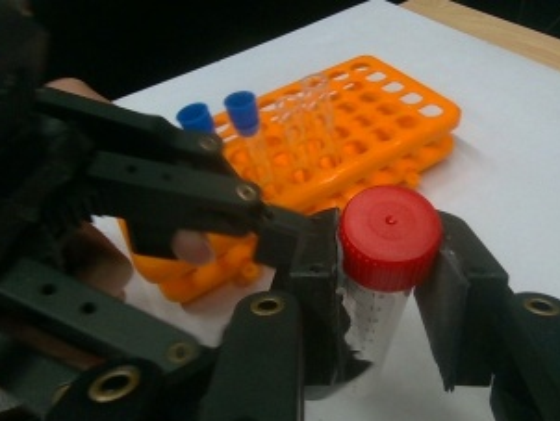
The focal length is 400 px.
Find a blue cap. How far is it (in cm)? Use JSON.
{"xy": [241, 101], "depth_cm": 20.2}
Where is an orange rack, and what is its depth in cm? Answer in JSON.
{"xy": [394, 119], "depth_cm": 29.3}
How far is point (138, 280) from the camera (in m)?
0.281
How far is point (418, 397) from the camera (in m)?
0.211
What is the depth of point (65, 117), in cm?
12.1
